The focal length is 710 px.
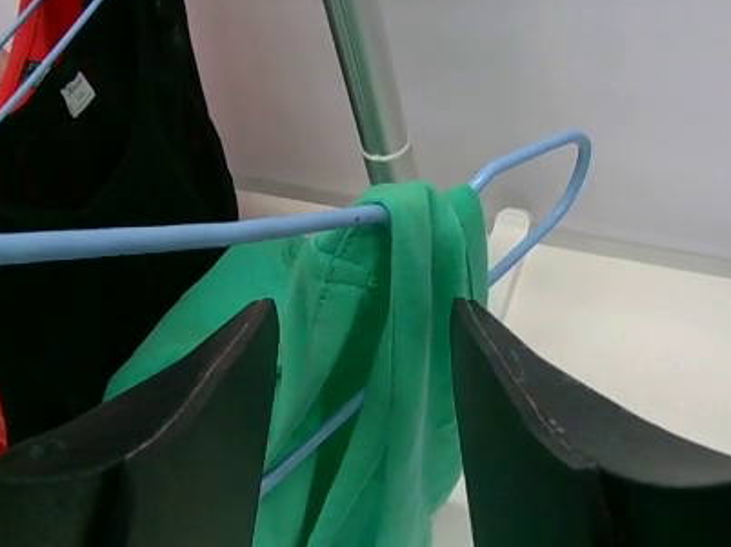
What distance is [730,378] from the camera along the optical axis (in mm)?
505

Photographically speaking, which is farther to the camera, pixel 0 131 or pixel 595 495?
pixel 0 131

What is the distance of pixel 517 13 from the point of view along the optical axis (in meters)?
0.487

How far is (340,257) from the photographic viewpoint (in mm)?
158

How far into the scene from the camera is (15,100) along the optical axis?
1.112 ft

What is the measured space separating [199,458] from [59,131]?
33.7 cm

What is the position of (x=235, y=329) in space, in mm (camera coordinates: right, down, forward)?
(-23, 10, 125)

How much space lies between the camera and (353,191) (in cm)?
68.3

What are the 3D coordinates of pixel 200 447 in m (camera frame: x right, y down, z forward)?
(-0.021, 0.022, 0.090)

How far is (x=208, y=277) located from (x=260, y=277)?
0.040 m

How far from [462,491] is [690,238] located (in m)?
0.287

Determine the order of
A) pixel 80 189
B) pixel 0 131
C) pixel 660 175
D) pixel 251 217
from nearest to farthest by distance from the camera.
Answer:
pixel 0 131 < pixel 80 189 < pixel 660 175 < pixel 251 217

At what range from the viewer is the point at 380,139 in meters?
0.316

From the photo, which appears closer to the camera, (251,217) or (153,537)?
(153,537)

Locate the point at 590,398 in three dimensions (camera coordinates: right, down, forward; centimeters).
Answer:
(3.0, 1.6, 9.4)

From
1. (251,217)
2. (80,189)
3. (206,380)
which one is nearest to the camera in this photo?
(206,380)

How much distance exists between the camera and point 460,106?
0.564m

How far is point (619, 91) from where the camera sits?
1.659 feet

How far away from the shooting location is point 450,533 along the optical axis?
0.463 meters

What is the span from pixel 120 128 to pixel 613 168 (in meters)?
0.370

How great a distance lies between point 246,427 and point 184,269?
40.1cm

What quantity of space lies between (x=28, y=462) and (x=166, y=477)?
0.044 feet

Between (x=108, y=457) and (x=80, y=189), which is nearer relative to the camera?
(x=108, y=457)
